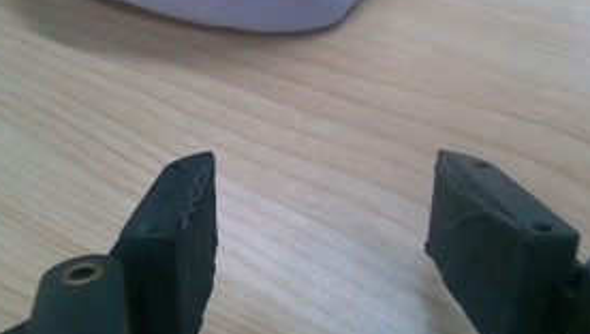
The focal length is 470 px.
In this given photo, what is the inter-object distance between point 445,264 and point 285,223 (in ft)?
0.173

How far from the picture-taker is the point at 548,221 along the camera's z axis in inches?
2.80

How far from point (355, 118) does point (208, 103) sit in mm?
54

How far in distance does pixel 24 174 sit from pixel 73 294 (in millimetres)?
122

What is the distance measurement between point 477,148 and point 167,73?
0.386 ft

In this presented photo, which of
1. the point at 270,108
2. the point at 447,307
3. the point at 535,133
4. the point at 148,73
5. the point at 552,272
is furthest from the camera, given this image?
the point at 148,73

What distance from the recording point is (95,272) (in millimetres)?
67

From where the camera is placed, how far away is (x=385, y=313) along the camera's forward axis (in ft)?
0.381

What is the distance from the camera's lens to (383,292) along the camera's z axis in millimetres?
119

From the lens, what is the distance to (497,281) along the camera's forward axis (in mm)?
75

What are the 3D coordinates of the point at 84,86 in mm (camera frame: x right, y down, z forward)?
(-86, -33, 187)

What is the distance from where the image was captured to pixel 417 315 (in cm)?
11.5

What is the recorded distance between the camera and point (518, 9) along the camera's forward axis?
0.172 metres

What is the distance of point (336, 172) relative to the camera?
0.143m

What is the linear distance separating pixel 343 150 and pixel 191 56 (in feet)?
0.263

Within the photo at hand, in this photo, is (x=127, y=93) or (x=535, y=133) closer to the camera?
(x=535, y=133)

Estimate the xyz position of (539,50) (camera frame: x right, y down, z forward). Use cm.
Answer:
(8.3, -4.0, 15.8)

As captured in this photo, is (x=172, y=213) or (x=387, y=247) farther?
(x=387, y=247)

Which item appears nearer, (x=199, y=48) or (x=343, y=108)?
(x=343, y=108)

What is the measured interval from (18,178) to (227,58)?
88 millimetres

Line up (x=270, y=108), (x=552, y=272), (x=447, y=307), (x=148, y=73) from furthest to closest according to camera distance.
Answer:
1. (x=148, y=73)
2. (x=270, y=108)
3. (x=447, y=307)
4. (x=552, y=272)

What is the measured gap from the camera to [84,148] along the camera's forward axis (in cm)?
16.5

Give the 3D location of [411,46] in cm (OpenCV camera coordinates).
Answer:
(4.3, -4.4, 17.0)
